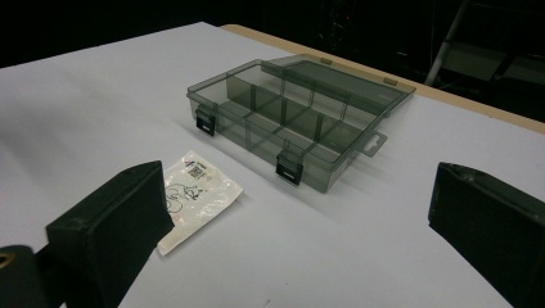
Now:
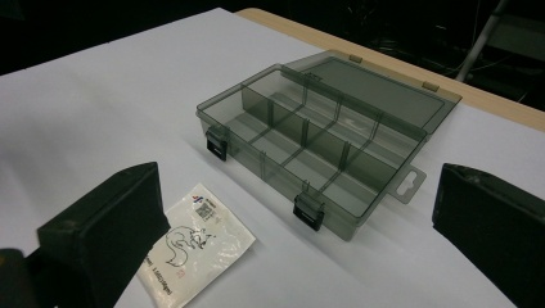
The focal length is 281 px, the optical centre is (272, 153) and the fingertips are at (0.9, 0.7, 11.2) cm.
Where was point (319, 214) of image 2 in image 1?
[298, 167]
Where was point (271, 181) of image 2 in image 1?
[255, 151]
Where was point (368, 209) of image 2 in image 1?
[340, 157]
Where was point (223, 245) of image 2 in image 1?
[213, 197]
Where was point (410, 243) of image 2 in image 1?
[377, 193]
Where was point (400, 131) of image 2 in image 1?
[364, 109]
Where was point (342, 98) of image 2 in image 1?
[315, 85]
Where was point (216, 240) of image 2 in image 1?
[207, 193]
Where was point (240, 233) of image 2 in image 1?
[229, 187]
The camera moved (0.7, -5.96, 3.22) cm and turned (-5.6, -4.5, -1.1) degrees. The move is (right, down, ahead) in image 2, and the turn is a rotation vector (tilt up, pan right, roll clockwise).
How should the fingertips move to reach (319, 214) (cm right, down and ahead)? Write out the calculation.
Match in image 1: (298, 167)
Lens distortion: small
With the camera's turn undone = (298, 167) rotated by (5.6, 4.5, 1.1) degrees = (320, 140)
Parallax in y = 140 - 214 = -74 px
Pixels from centre = 140 - 153 = -13 px
Depth = (focal length * move down - pixels from centre * move ahead) / parallax = (281 * (-5.96) - (-13) * 3.22) / (-74) = (-1674.76 - (-41.86)) / (-74) = -1632.9 / (-74) = 22.1 cm
Right of the camera = (x - centre x) * depth / focal length = (319 - 272) * 22.1 / 281 = 3.7 cm
Down from the camera = (y - centre y) * depth / focal length = (214 - 153) * 22.1 / 281 = 4.8 cm
From the fingertips = (right, down, depth) - fingertips = (3.7, 4.8, 22.1) - (0.9, 0.7, 11.2) = (2.8, 4.1, 10.9) cm
Between the fingers? no
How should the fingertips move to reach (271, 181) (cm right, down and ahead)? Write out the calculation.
Match in image 1: (255, 151)
Lens distortion: small
With the camera's turn undone = (255, 151) rotated by (5.6, 4.5, 1.1) degrees = (277, 123)
Parallax in y = 123 - 181 = -58 px
Pixels from centre = 123 - 153 = -30 px
Depth = (focal length * move down - pixels from centre * move ahead) / parallax = (281 * (-5.96) - (-30) * 3.22) / (-58) = (-1674.76 - (-96.6)) / (-58) = -1578.16 / (-58) = 27.2 cm
Right of the camera = (x - centre x) * depth / focal length = (271 - 272) * 27.2 / 281 = -0.1 cm
Down from the camera = (y - centre y) * depth / focal length = (181 - 153) * 27.2 / 281 = 2.7 cm
From the fingertips = (right, down, depth) - fingertips = (-0.1, 2.7, 27.2) - (0.9, 0.7, 11.2) = (-1.0, 2.0, 16.0) cm
Between the fingers? no
